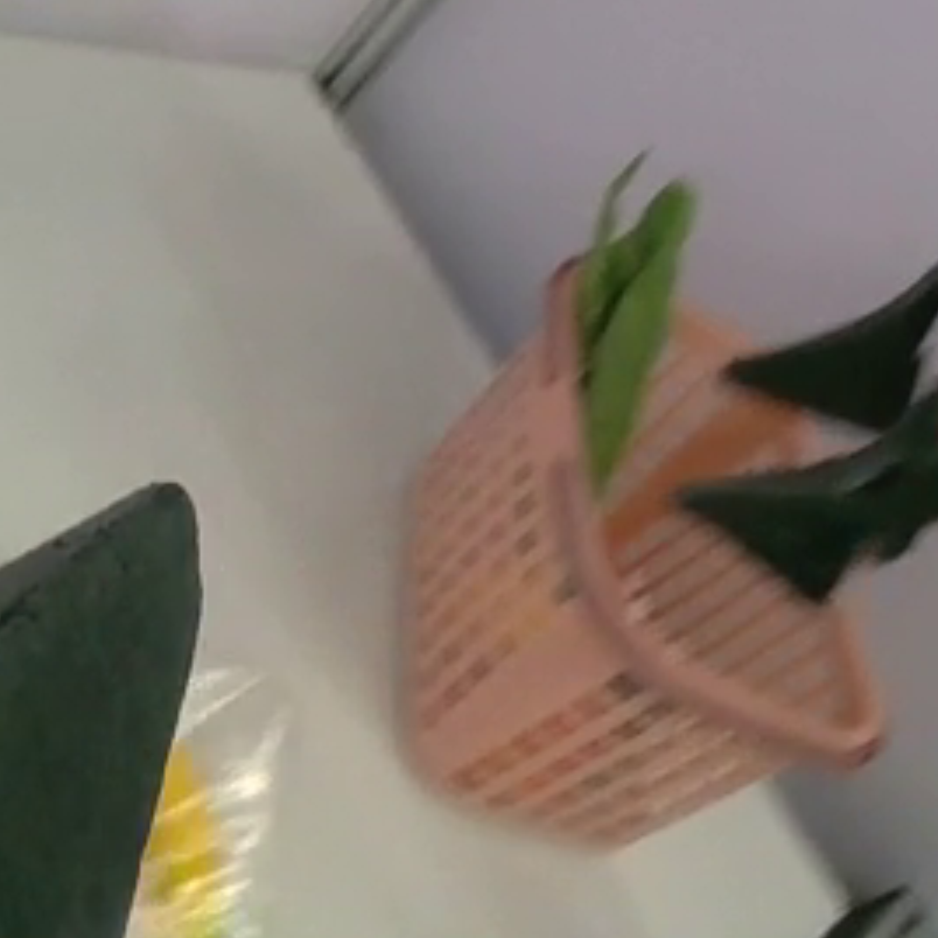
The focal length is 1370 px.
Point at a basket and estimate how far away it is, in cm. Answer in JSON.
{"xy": [607, 670], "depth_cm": 59.0}
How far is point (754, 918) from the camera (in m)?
0.787
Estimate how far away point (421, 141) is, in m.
1.059
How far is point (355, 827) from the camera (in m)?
0.634
